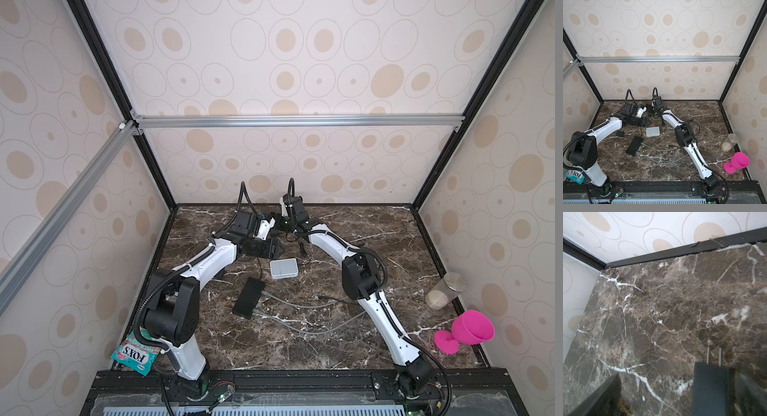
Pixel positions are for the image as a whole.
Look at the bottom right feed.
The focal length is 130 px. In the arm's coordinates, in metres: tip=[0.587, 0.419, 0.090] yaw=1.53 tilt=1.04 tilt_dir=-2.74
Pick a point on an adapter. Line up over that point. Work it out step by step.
Adapter: pixel (710, 392)
Going straight down, the gripper lands at: (701, 378)
Gap right in the picture ≈ 0.007 m
Gap up in the picture ≈ -0.011 m
Picture right, in the arm's axes = (cos(yaw), sin(yaw)) = (cos(1.53), sin(1.53)) = (0.041, 0.999)
Picture up, in the arm's axes = (-sin(yaw), cos(yaw)) = (-0.999, 0.041)
Move = gap right × picture right + gap up × picture up = 0.007 × (0.041, 0.999) + (-0.011) × (-0.999, 0.041) = (0.011, 0.007) m
Target = tip + move = (0.587, 0.419) + (0.011, 0.007) = (0.598, 0.426) m
Distance to move = √(0.011² + 0.007²) = 0.013 m
Lined up to begin with (within 0.02 m)? 0.013 < 0.02, so yes
